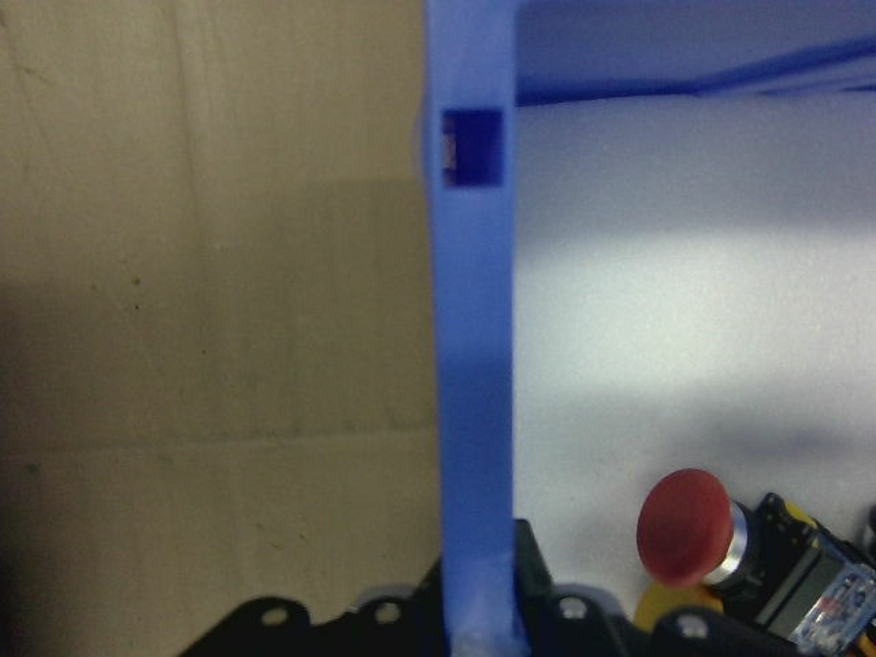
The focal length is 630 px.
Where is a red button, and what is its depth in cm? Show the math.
Position in the image: (686, 520)
Opposite edges: (685, 470), (685, 586)
Apparent size = 586 - 470 = 116 px
Real size ≈ 5.2 cm
Depth = focal length · real size / apparent size = 630 · 5.2 / 116 = 28.2 cm
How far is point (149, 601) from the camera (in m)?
0.30
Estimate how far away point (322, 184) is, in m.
0.27
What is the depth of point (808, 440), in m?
0.31
